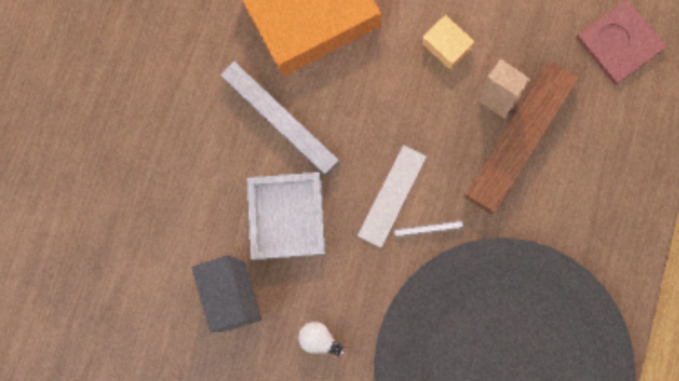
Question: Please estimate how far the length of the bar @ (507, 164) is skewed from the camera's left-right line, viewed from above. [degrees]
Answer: 57°.

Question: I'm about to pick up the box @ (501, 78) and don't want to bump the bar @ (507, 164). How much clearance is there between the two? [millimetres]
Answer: 6 mm.

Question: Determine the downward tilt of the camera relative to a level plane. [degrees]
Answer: 79°.

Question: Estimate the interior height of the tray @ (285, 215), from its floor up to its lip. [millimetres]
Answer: 13 mm.

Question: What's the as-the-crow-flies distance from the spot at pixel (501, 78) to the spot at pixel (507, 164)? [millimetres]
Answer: 90 mm.

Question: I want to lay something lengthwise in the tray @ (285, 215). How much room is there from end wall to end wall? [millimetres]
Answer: 67 mm.

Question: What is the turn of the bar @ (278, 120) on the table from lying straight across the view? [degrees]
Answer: 44°.

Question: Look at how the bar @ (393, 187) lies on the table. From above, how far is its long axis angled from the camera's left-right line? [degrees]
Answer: 63°.

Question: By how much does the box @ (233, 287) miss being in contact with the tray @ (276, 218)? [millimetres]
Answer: 9 mm.

